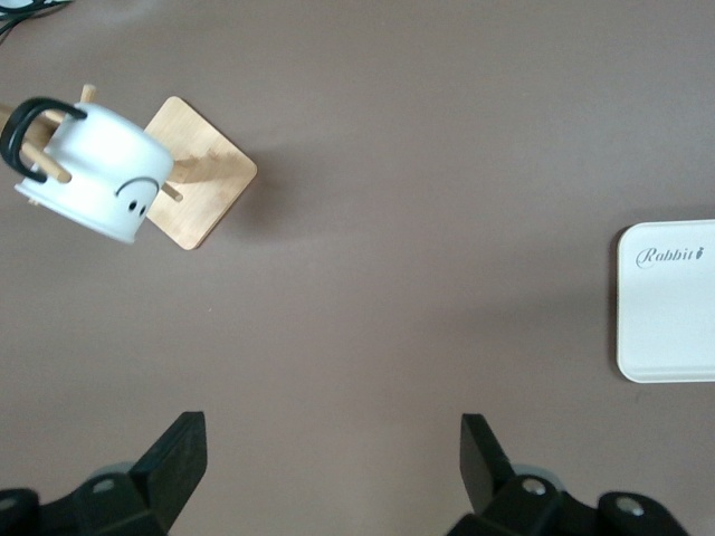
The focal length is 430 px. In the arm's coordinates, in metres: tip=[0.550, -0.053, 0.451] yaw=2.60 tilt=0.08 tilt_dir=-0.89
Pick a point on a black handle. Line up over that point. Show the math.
Black handle: at (30, 108)
Where the gripper would land: (378, 296)
Error right in the picture ~ -0.226 m
Error up in the picture ~ 0.171 m
Picture right, in the arm's axes = (cos(yaw), sin(yaw)) = (cos(2.60), sin(2.60)) = (-0.857, 0.516)
Picture up, in the arm's axes = (-sin(yaw), cos(yaw)) = (-0.516, -0.857)
Move = error right * picture right + error up * picture up = -0.226 * (-0.857, 0.516) + 0.171 * (-0.516, -0.857) = (0.105, -0.263) m
New position = tip + move = (0.550, -0.053) + (0.105, -0.263) = (0.655, -0.316) m
Distance to move = sqrt(0.105**2 + (-0.263)**2) = 0.283 m
Lined up before moving (within 0.02 m)? 0.283 >= 0.02, so no
